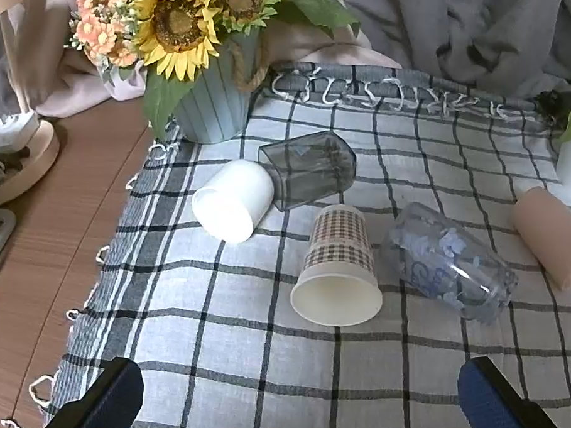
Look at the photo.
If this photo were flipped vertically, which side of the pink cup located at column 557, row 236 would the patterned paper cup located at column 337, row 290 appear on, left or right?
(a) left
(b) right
(a)

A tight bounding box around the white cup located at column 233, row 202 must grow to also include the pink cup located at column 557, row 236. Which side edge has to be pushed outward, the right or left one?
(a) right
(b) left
(a)

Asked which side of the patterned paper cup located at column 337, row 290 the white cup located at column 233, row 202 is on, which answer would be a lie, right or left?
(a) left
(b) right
(b)

